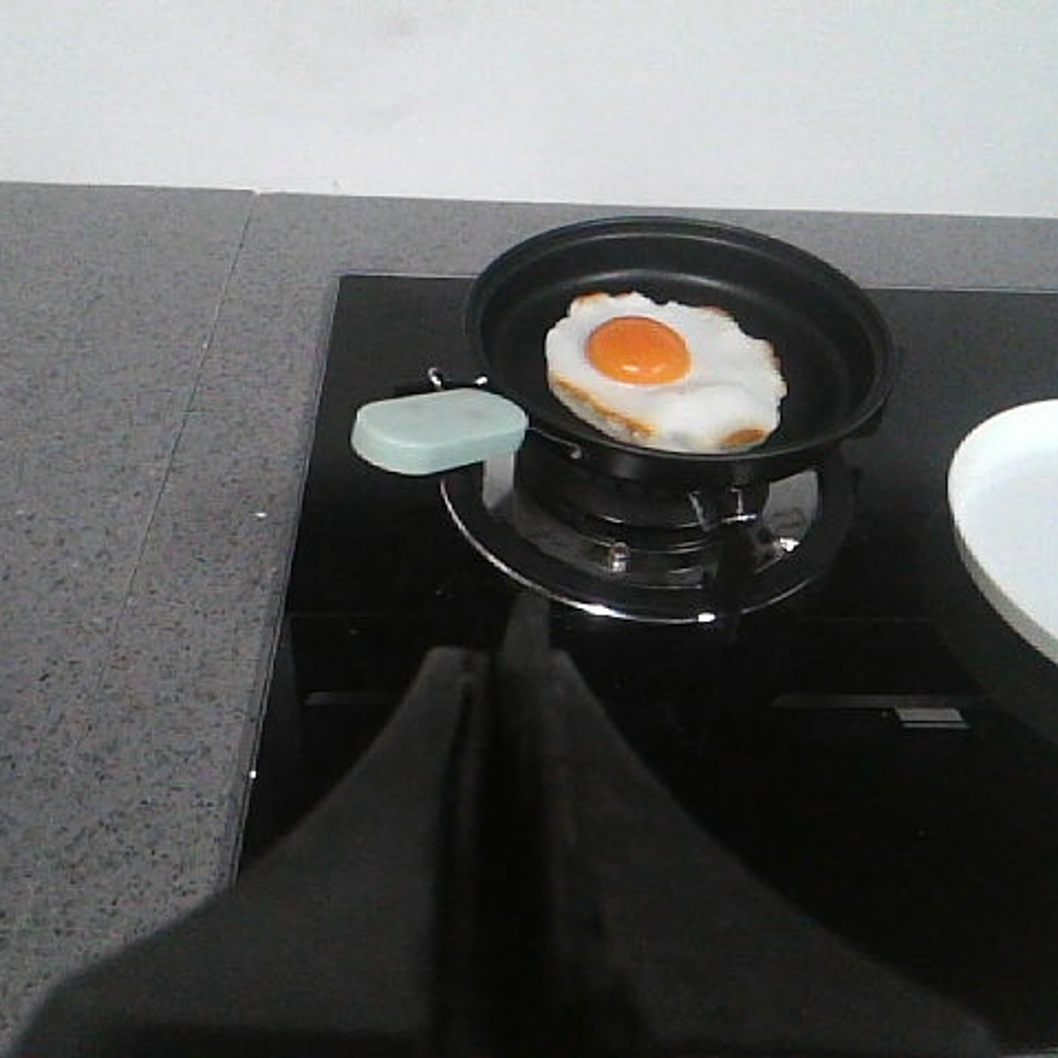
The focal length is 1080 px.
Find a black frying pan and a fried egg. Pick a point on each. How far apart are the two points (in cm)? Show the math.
Black frying pan: at (838, 331), depth ≈ 43.1 cm
Fried egg: at (662, 373), depth ≈ 40.8 cm
Difference in the image plane ≈ 7.5 cm
Depth difference = 43.1 − 40.8 = 2.3 cm
Straight-line distance = √(difference in the image plane² + depth difference²) = √(7.5² + 2.3²) = 7.8 cm
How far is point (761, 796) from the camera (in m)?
0.356
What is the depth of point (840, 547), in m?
0.445
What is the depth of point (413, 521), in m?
0.447
